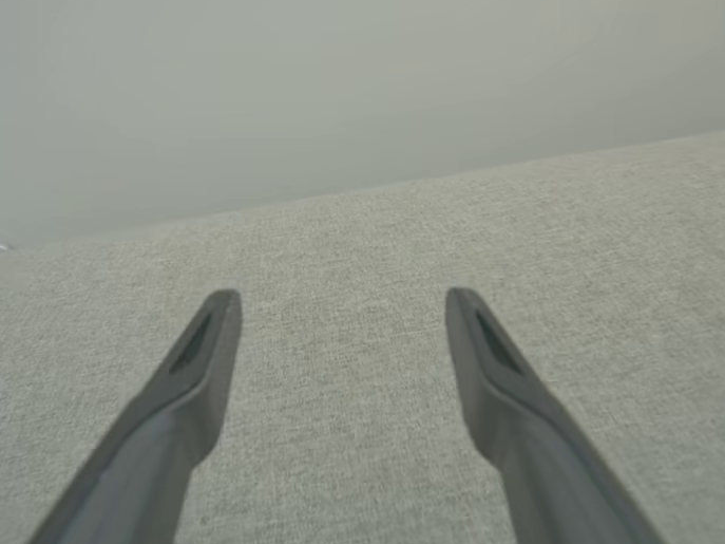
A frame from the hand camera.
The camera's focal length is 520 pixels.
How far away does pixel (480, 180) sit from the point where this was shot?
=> About 34.6 cm from the camera.
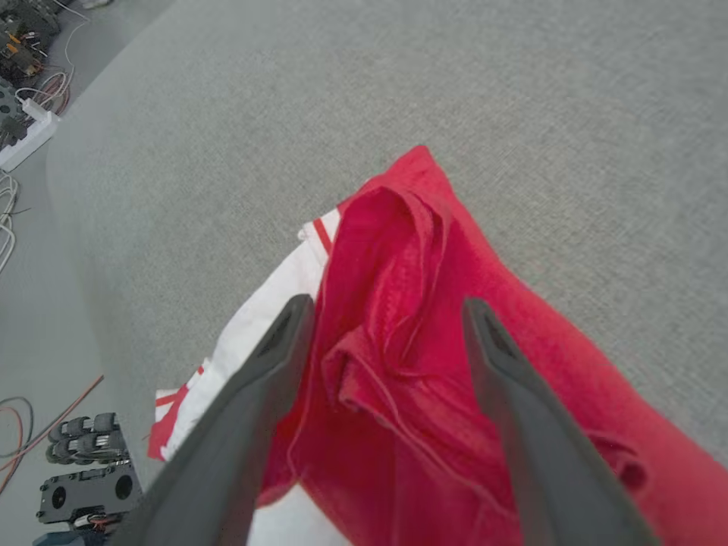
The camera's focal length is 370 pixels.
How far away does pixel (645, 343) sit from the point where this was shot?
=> About 12.1 cm from the camera.
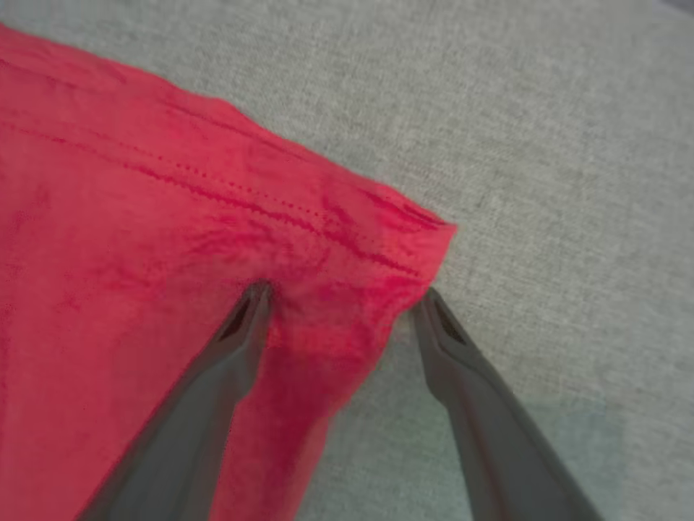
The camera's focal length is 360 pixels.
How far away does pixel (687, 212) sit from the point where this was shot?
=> About 9.7 cm from the camera.
